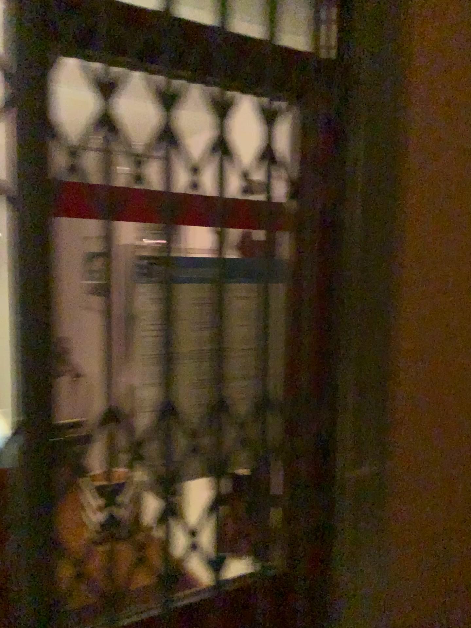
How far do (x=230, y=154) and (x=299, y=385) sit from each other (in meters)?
1.03

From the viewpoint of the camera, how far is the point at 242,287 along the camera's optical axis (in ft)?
4.66

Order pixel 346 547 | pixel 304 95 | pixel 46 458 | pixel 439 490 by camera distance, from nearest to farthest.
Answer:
pixel 46 458 < pixel 304 95 < pixel 346 547 < pixel 439 490

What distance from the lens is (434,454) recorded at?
5.20 feet

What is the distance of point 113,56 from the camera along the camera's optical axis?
1116mm

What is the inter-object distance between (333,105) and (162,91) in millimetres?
664

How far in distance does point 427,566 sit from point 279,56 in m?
1.52

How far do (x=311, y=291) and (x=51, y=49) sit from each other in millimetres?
854

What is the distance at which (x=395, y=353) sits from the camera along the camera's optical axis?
144 centimetres

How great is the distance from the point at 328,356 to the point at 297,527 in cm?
48

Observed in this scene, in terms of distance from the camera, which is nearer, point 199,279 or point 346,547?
point 199,279

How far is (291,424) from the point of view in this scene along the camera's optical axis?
1.42 metres

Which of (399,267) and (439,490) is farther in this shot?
(439,490)

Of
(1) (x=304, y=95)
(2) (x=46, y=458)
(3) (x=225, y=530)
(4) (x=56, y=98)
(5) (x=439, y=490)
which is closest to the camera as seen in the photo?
(4) (x=56, y=98)

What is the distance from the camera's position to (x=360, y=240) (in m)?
1.43

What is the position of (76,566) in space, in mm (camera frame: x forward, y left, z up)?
(1079, 327, -535)

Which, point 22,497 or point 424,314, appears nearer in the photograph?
point 22,497

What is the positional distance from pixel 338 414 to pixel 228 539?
0.45 m

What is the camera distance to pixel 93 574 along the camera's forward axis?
1.12 metres

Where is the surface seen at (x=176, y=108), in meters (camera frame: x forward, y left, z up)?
(1.91, 0.21, 0.73)

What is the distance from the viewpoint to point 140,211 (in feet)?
3.83

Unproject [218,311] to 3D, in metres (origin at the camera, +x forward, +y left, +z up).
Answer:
(1.39, 0.04, -0.01)

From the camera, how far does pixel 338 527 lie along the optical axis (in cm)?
149
